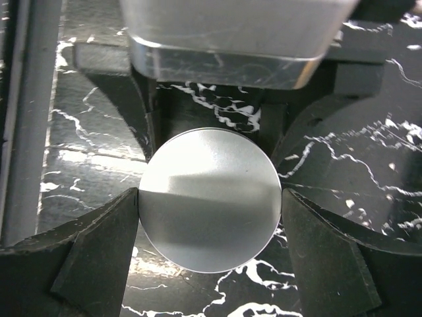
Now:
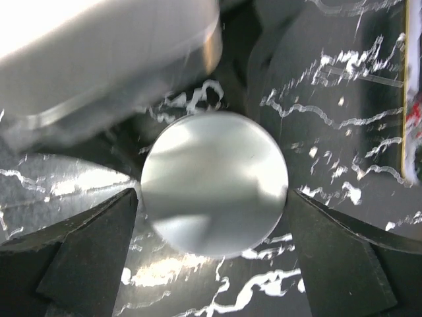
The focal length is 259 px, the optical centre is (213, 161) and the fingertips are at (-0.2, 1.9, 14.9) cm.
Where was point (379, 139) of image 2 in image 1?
[417, 214]
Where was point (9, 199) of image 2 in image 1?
[60, 140]
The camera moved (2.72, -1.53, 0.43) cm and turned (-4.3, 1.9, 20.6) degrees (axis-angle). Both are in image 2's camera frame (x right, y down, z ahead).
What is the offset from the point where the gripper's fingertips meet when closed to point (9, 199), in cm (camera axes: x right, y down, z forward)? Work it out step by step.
Same point in image 1: (60, 140)
Lens distortion: small
Without the rotation = (60, 140) rotated by (4.3, -1.9, -20.6) degrees = (47, 178)
Shift in x = 47 - 9 = 38 px
Pixels from centre = 47 - 213 = -166 px
Depth = (focal length × move right - pixels from centre × move ahead) / shift = (259 × 2.72 - (-166) × 0.43) / 38 = (704.48 - (-71.38)) / 38 = 775.86 / 38 = 20.4 cm
Right of the camera ≈ -16.3 cm
Down from the camera ≈ 3.0 cm
From the fingertips = (right, down, depth) - fingertips = (-16.3, 3.0, 20.4) - (-0.2, 1.9, 14.9) = (-16.1, 1.1, 5.5) cm
Would closing now pinch that exact spot? no
